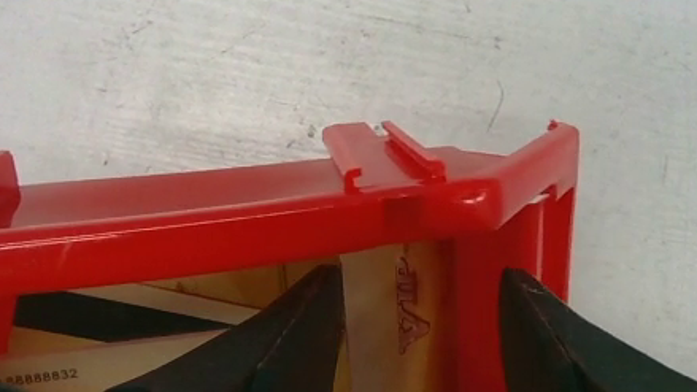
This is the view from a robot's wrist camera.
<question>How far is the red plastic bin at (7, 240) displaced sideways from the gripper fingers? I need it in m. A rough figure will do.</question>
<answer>0.06 metres to the left</answer>
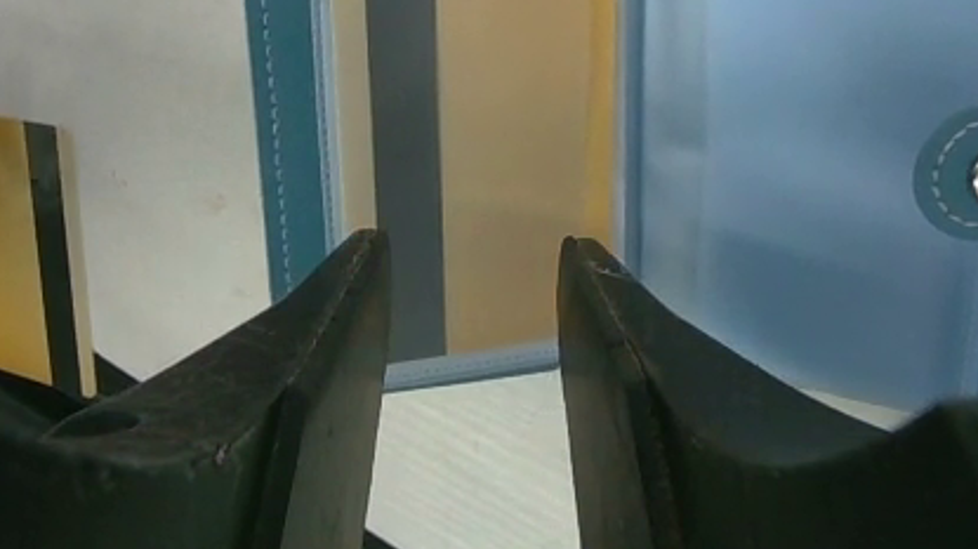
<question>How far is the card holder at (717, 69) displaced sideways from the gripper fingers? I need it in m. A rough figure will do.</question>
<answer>0.04 metres to the right</answer>
